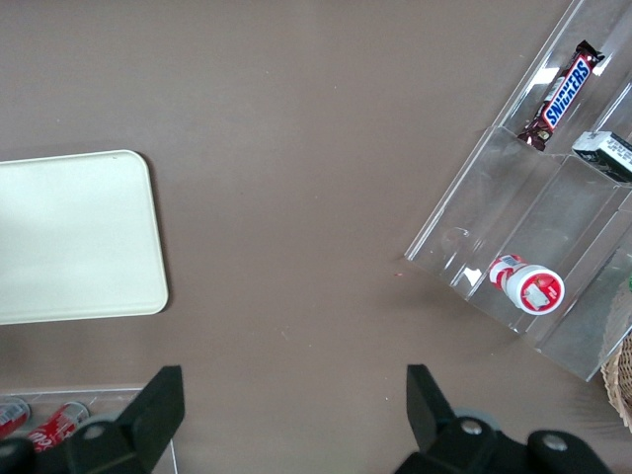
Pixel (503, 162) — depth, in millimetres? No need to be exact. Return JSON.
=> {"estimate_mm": 560}
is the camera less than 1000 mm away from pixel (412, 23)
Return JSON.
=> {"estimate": true}
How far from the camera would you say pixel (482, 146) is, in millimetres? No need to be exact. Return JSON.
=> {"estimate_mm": 556}
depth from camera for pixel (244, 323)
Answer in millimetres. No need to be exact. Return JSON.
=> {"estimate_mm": 634}
